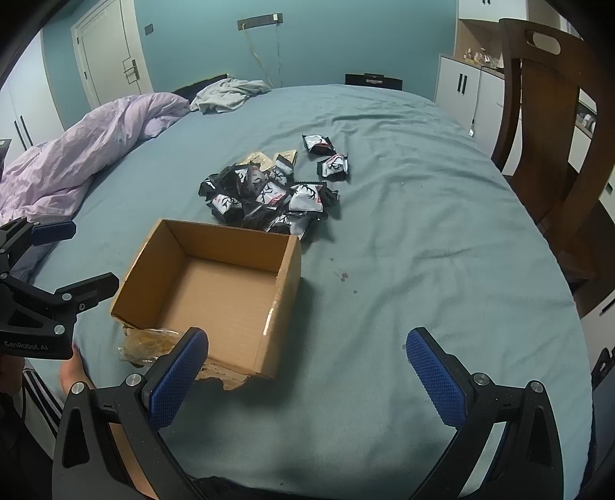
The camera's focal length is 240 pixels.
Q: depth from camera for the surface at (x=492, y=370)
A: Approx. 7.2 inches
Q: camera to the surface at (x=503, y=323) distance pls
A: Approx. 8.3 inches
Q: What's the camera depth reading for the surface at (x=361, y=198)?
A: Approx. 13.6 inches
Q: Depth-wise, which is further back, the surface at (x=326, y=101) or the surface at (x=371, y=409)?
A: The surface at (x=326, y=101)
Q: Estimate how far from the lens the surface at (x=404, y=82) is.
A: Approx. 51.8 inches
